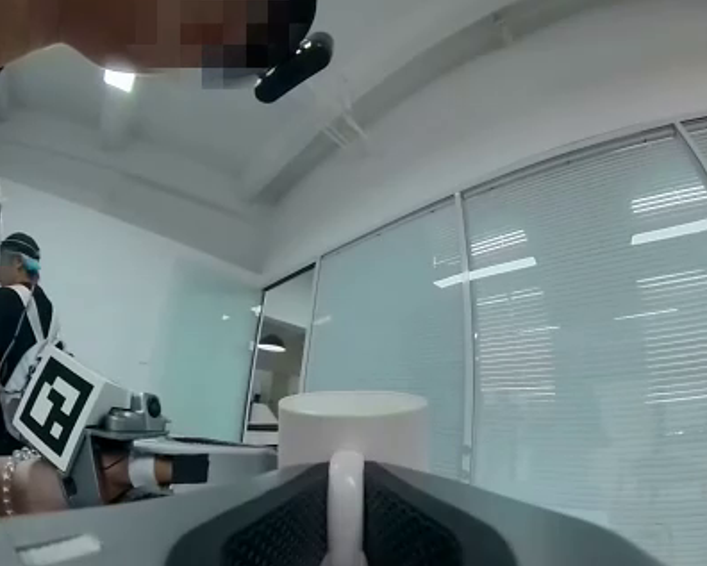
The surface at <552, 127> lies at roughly 3.9 ft from the camera.
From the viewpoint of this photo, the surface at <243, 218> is 10.1 ft away.
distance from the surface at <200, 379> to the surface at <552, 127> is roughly 10.6 ft
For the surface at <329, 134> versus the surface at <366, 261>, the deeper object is the surface at <329, 134>.
